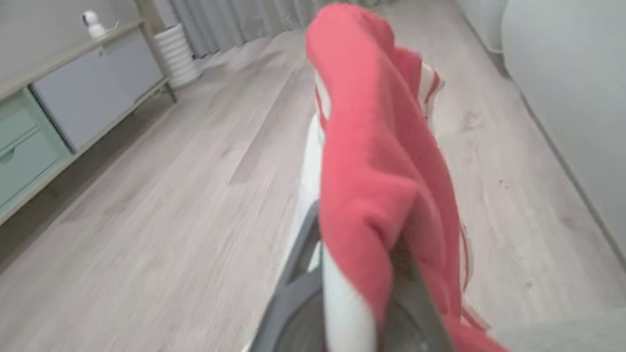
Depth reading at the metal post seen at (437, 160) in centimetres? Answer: Not visible
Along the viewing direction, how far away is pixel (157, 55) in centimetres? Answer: 275 cm
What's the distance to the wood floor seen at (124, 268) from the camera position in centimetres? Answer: 139 cm
